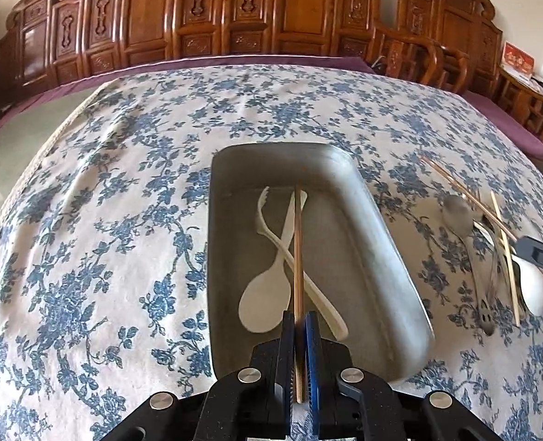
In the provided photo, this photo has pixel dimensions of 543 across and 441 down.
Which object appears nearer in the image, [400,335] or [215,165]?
[400,335]

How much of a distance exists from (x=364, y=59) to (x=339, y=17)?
0.241 m

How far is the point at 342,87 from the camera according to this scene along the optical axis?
533mm

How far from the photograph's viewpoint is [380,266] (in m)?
0.194

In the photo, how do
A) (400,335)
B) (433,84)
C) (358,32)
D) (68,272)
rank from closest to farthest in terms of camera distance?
(400,335)
(68,272)
(433,84)
(358,32)

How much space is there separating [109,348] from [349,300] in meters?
0.185

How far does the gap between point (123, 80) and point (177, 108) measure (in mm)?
288

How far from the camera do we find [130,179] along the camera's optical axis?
0.976 feet

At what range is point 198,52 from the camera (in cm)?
109.5

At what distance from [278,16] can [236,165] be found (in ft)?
3.794

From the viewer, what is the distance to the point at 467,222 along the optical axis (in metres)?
0.261

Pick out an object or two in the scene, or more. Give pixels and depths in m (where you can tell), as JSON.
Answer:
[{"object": "metal tray", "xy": [393, 258], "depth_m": 0.175}, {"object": "brown chopstick", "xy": [298, 258]}]

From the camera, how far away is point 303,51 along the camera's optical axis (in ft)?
3.677

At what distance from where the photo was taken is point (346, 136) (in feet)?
1.227

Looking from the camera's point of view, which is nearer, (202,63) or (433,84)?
(433,84)

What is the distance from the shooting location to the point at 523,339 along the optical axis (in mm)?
170

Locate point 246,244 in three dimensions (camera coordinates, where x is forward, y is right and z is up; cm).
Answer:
(23.5, -2.1, -2.0)

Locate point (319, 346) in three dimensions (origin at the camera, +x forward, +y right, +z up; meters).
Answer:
(0.090, 0.016, -0.043)
